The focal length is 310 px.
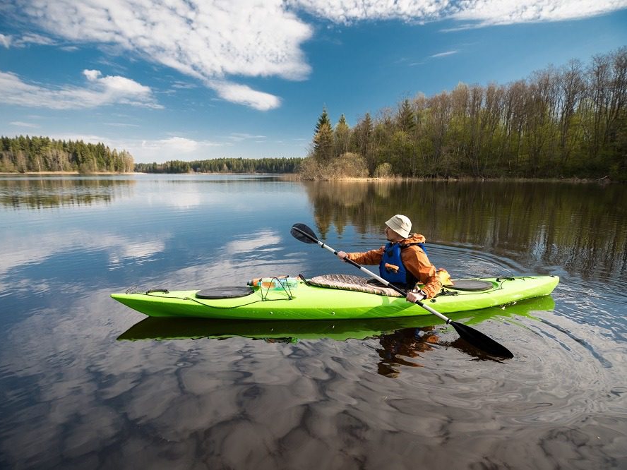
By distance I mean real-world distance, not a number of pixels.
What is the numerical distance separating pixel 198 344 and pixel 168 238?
7.16m

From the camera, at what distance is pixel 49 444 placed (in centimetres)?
293

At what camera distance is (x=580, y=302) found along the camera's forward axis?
231 inches

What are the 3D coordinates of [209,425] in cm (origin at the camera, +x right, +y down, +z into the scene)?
(-103, 188, 312)

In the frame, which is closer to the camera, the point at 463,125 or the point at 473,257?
the point at 473,257

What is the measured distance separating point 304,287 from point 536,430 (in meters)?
3.48

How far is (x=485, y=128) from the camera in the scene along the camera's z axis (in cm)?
4580

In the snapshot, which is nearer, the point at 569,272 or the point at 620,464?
the point at 620,464

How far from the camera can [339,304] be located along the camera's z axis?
205 inches

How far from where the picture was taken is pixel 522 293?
19.4ft

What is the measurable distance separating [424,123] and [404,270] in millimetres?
49670

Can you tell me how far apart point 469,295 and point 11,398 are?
6526mm

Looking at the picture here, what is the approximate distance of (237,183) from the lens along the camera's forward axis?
54923mm

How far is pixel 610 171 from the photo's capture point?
33762 millimetres

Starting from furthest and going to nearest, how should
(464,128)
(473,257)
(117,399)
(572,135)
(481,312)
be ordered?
(464,128), (572,135), (473,257), (481,312), (117,399)

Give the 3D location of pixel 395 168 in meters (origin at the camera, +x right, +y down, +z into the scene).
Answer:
(12.78, -10.38, 48.98)

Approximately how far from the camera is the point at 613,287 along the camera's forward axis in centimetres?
640

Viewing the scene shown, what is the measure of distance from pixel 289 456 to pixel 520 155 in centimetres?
5117

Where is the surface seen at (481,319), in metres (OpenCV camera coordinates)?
(2.90, 1.46, 5.45)

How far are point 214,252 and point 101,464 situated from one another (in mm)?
6741

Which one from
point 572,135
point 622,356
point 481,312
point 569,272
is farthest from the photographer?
point 572,135

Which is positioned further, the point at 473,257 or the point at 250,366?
the point at 473,257

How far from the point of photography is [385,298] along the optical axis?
5.23 m
